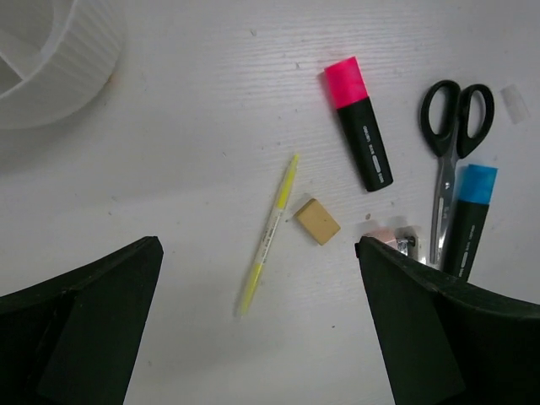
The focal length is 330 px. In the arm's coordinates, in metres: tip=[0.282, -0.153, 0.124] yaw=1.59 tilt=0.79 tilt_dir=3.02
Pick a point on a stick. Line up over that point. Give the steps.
Stick: pixel (268, 234)
Going straight down, the gripper lands at: (244, 212)
Error right in the image ≈ 0.019 m
Error up in the image ≈ -0.018 m
Image right, in the arm's axes = (cos(yaw), sin(yaw)) = (cos(1.59), sin(1.59)) = (-0.019, 1.000)
Image up, in the arm's axes = (-sin(yaw), cos(yaw)) = (-1.000, -0.019)
Move = error right · image right + error up · image up = 0.019 · (-0.019, 1.000) + (-0.018) · (-1.000, -0.019) = (0.018, 0.019) m
New position = tip + move = (0.282, -0.153) + (0.018, 0.019) = (0.300, -0.134) m
Distance to move = √(0.018² + 0.019²) = 0.026 m
Lined up before moving (within 0.02 m)? 0.026 ≥ 0.02, so no
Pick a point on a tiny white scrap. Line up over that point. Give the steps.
Tiny white scrap: pixel (512, 102)
Going straight down, the gripper lands at: (244, 212)
Error right in the image ≈ 0.236 m
Error up in the image ≈ 0.091 m
Image right, in the arm's axes = (cos(yaw), sin(yaw)) = (cos(1.59), sin(1.59)) = (-0.019, 1.000)
Image up, in the arm's axes = (-sin(yaw), cos(yaw)) = (-1.000, -0.019)
Move = error right · image right + error up · image up = 0.236 · (-0.019, 1.000) + 0.091 · (-1.000, -0.019) = (-0.095, 0.234) m
New position = tip + move = (0.282, -0.153) + (-0.095, 0.234) = (0.187, 0.081) m
Distance to move = √((-0.095)² + 0.234²) = 0.253 m
Lined up before moving (within 0.02 m)? 0.253 ≥ 0.02, so no
